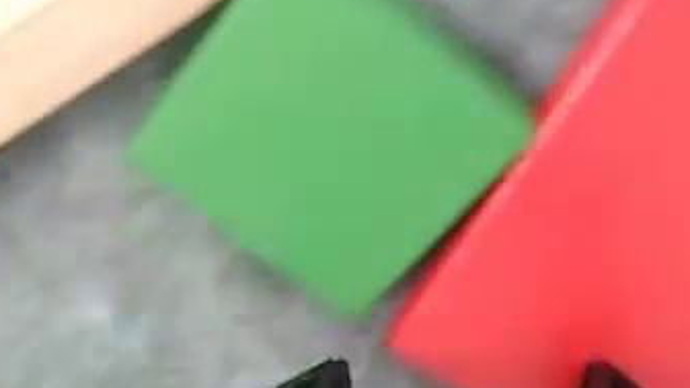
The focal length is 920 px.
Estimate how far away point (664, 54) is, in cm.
10.6
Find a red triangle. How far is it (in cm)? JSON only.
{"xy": [639, 228], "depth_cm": 11.6}
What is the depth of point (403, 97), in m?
0.105
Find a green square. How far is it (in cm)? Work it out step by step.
Location: (331, 118)
Edge pixels: (208, 29), (454, 222)
Span in pixels = √((454 - 208)² + (222 - 29)²) = 313 px
True span ≈ 3.6 cm
Distance from the camera = focal length × true span / span in pixels = 920 × 3.6 / 313 = 10.6 cm
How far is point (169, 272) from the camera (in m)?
0.127
